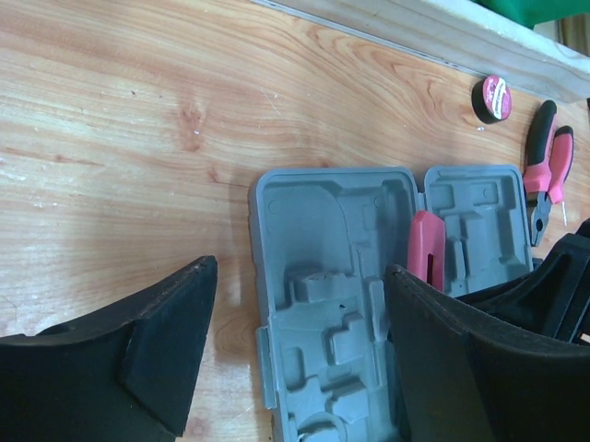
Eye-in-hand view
closer one (the surface at (539, 204), the surface at (283, 299)): The surface at (283, 299).
the surface at (117, 361) depth: 7.2 cm.
depth to the surface at (91, 83): 18.4 cm.
sensor-to-surface at (371, 164) distance: 26.7 cm.
larger camera distance the surface at (211, 245) or the surface at (361, 251): The surface at (361, 251).
